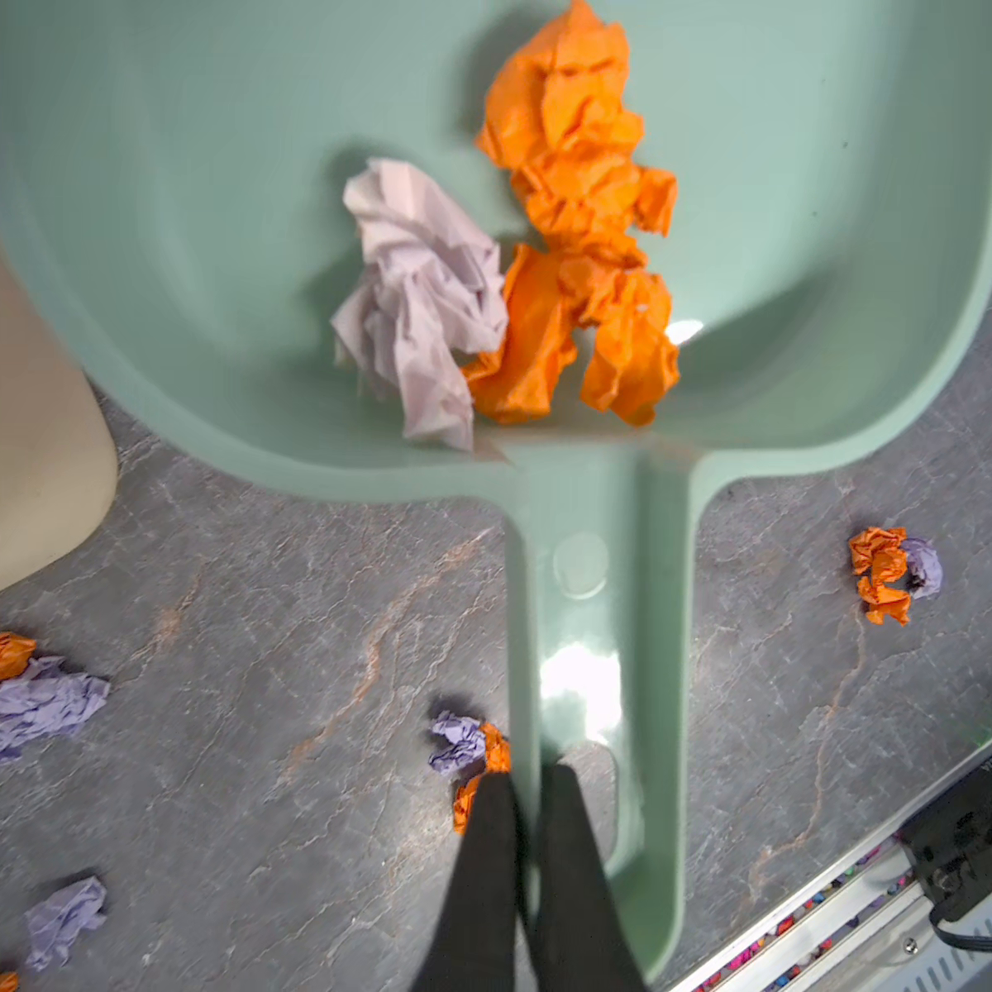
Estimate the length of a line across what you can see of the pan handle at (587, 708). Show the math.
Physical span ≈ 2.7 cm
Opposite edges: (510, 705), (685, 713)
Span in pixels = √((685 − 510)² + (713 − 705)²) = 175 px
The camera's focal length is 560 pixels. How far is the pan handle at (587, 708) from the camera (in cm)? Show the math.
Depth = focal length × physical span / span in pixels = 560 × 2.7 / 175 = 8.6 cm
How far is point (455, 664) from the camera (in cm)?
33.9
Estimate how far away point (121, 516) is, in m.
0.309
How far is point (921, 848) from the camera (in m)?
0.386
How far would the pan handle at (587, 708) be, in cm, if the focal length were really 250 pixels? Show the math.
Depth = focal length × physical span / span in pixels = 250 × 2.7 / 175 = 3.9 cm
